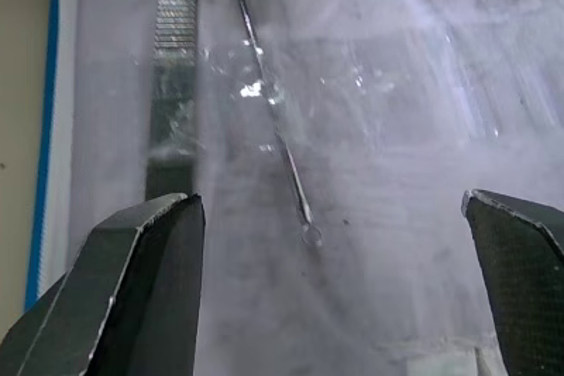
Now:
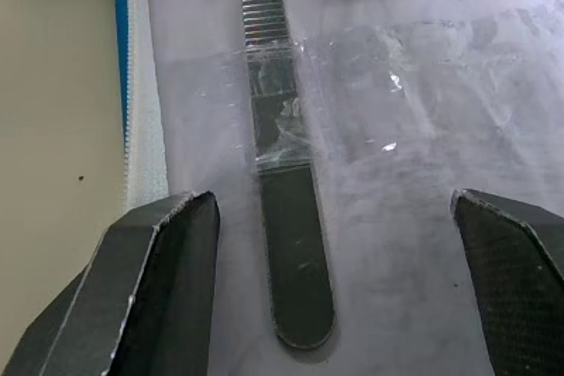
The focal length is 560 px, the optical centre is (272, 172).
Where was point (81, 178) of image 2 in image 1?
[1, 165]
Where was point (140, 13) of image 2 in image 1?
[68, 19]
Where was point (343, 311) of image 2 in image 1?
[202, 289]
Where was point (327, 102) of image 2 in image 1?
[220, 107]
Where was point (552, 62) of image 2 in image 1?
[430, 81]
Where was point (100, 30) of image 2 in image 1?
[34, 33]
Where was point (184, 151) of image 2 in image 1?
[88, 145]
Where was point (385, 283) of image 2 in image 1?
[242, 268]
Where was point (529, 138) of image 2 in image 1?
[394, 149]
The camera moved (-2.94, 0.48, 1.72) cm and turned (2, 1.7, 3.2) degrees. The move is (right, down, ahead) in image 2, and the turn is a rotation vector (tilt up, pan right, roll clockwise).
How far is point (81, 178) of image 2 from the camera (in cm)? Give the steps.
Match in image 1: (1, 165)
Lens distortion: small
Without the rotation = (1, 165) rotated by (-2, -1.7, -3.2) degrees = (-19, 200)
Disparity in x = -19 − 81 = -100 px
Pixels from centre = -19 − 272 = -291 px
Depth = (focal length × move right − pixels from centre × move ahead) / disparity = (560 × (-2.94) − (-291) × 1.72) / (-100) = (-1646.4 − (-500.52)) / (-100) = -1145.88 / (-100) = 11.5 cm
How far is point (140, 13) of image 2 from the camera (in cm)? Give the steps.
Match in image 1: (68, 19)
Lens distortion: small
Without the rotation = (68, 19) rotated by (-2, -1.7, -3.2) degrees = (43, 50)
Disparity in x = 43 − 140 = -97 px
Pixels from centre = 43 − 272 = -229 px
Depth = (focal length × move right − pixels from centre × move ahead) / disparity = (560 × (-2.94) − (-229) × 1.72) / (-97) = (-1646.4 − (-393.88)) / (-97) = -1252.52 / (-97) = 12.9 cm
